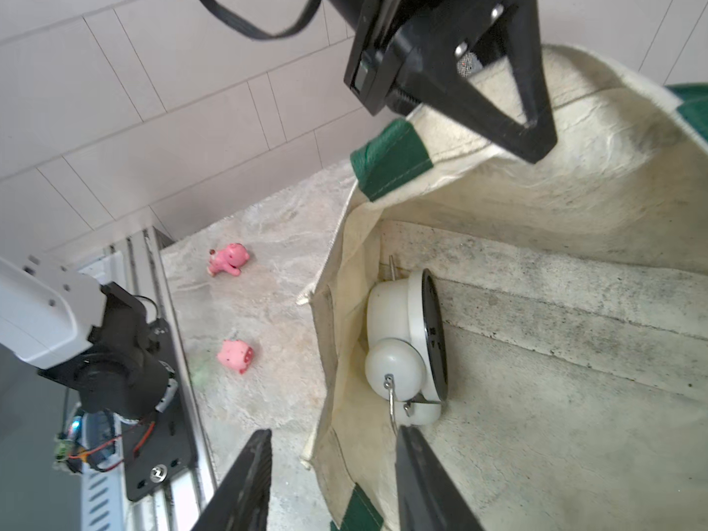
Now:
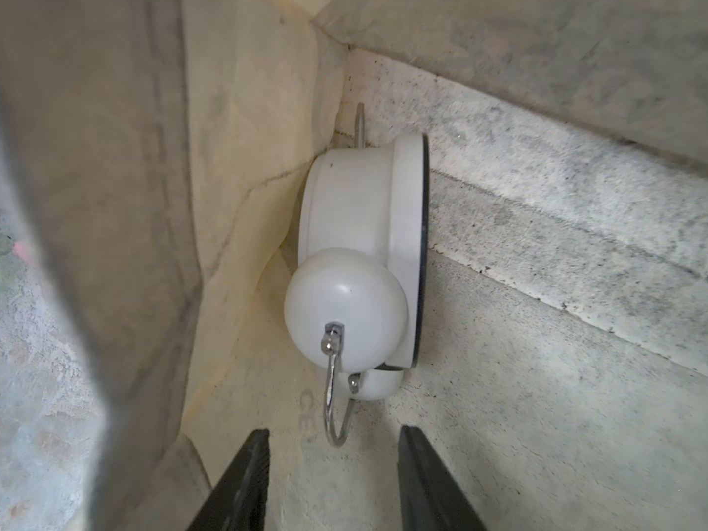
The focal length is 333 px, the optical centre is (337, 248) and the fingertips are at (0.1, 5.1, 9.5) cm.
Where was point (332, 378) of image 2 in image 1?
[392, 404]
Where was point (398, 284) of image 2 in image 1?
[418, 352]
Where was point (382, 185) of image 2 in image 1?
[403, 302]
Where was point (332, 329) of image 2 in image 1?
[388, 377]
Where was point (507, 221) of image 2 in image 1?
[496, 302]
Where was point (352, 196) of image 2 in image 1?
[389, 309]
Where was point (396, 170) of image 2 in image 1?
[409, 294]
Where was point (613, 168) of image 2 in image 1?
[549, 263]
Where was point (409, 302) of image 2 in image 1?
[425, 360]
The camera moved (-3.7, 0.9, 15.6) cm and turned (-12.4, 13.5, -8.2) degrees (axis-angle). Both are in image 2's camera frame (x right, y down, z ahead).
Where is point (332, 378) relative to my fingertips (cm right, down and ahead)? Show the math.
In image 1: (392, 404)
Lens distortion: small, but non-square pixels can throw off triangulation
Depth ≈ 14.3 cm
Right of the camera ≈ -0.2 cm
Down from the camera ≈ 5.2 cm
From the fingertips = (right, down, depth) − fingertips = (-0.2, 5.2, 14.3) − (0.1, 5.1, 9.5) = (-0.3, 0.1, 4.8) cm
If I closed now, would that point be between the fingertips? no
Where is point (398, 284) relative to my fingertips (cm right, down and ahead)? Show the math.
In image 1: (418, 352)
Lens distortion: small
With the camera's turn undone = (418, 352) rotated by (12.4, -13.5, 8.2) degrees = (327, 279)
Parallax in x = 327 − 398 = -71 px
Pixels from centre = 327 − 337 = -10 px
Depth = (focal length × move right − pixels from centre × move ahead) ÷ parallax = (333 × (-3.7) − (-10) × 15.6) ÷ (-71) = (-1232.1 − (-156)) ÷ (-71) = -1076.1 ÷ (-71) = 15.2 cm
Right of the camera = (x − centre x) × depth ÷ focal length = (398 − 337) × 15.2 ÷ 333 = 2.8 cm
Down from the camera = (y − centre y) × depth ÷ focal length = (284 − 248) × 15.2 ÷ 333 = 1.6 cm
From the fingertips = (right, down, depth) − fingertips = (2.8, 1.6, 15.2) − (0.1, 5.1, 9.5) = (2.7, -3.5, 5.7) cm
If I closed now, would that point be between the fingertips? no
